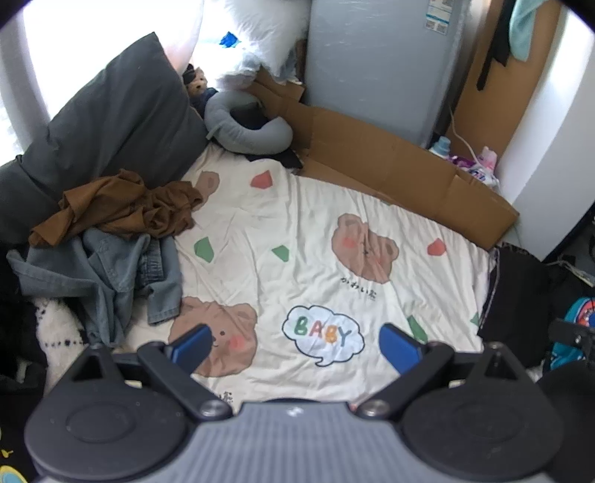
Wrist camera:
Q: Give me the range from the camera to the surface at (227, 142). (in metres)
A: 0.801
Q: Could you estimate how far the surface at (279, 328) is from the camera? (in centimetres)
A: 57.4
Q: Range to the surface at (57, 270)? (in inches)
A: 15.1
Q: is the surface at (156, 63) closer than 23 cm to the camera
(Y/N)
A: N
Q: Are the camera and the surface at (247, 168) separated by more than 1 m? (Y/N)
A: N
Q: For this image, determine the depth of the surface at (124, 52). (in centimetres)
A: 45.2
